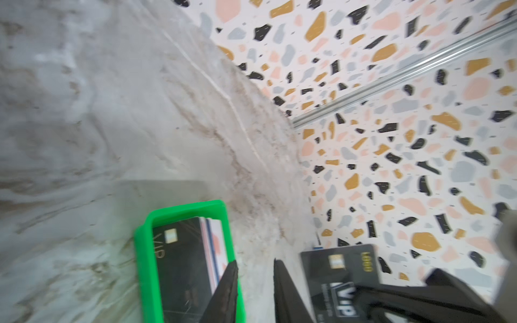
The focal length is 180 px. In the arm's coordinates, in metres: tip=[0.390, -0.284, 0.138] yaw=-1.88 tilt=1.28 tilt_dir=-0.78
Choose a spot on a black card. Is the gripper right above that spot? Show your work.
Black card: at (185, 291)
Where the gripper would land: (134, 277)
Error right in the image ≈ 0.037 m
Error up in the image ≈ -0.009 m
Image right, in the arm's axes = (cos(yaw), sin(yaw)) = (cos(-1.88), sin(-1.88)) = (-0.304, -0.953)
Image up, in the arm's axes = (-sin(yaw), cos(yaw)) = (0.953, -0.304)
Move = error right × image right + error up × image up = 0.037 × (-0.304, -0.953) + (-0.009) × (0.953, -0.304) = (-0.020, -0.033) m
Goal = tip + move = (0.390, -0.284) + (-0.020, -0.033) = (0.370, -0.317) m
Distance to move = √((-0.020)² + (-0.033)²) = 0.039 m
Lined up (within 0.02 m)? 0.039 ≥ 0.02, so no
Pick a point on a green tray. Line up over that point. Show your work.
Green tray: at (212, 209)
Where the gripper would land: (134, 277)
Error right in the image ≈ 0.051 m
Error up in the image ≈ 0.065 m
Image right, in the arm's axes = (cos(yaw), sin(yaw)) = (cos(-1.88), sin(-1.88)) = (-0.304, -0.953)
Image up, in the arm's axes = (-sin(yaw), cos(yaw)) = (0.953, -0.304)
Move = error right × image right + error up × image up = 0.051 × (-0.304, -0.953) + 0.065 × (0.953, -0.304) = (0.046, -0.068) m
Goal = tip + move = (0.390, -0.284) + (0.046, -0.068) = (0.436, -0.352) m
Distance to move = √(0.046² + (-0.068)²) = 0.082 m
Lined up before the move (within 0.02 m)? 0.082 ≥ 0.02, so no
